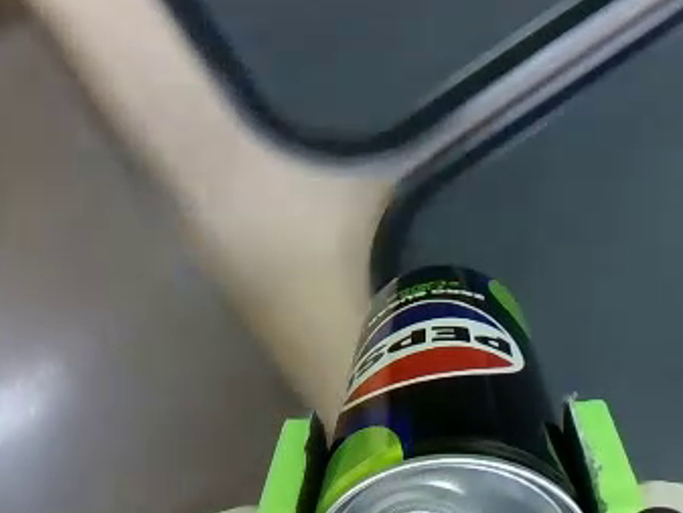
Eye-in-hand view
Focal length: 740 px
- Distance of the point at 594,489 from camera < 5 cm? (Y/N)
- N
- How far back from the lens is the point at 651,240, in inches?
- approx. 12.8 in
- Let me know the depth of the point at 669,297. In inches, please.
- approx. 13.0 in
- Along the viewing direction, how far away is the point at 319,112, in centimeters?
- approx. 32.4 cm
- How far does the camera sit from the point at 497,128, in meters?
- approx. 0.317 m
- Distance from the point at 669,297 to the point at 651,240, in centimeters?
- approx. 3.1 cm
